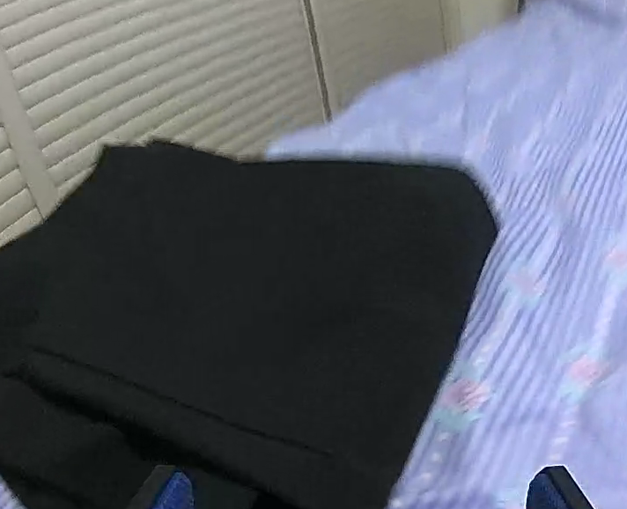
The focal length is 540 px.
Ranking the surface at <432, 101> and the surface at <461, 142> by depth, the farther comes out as the surface at <432, 101>.
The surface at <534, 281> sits 0.248 m from the camera.
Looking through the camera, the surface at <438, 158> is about 0.370 m away.
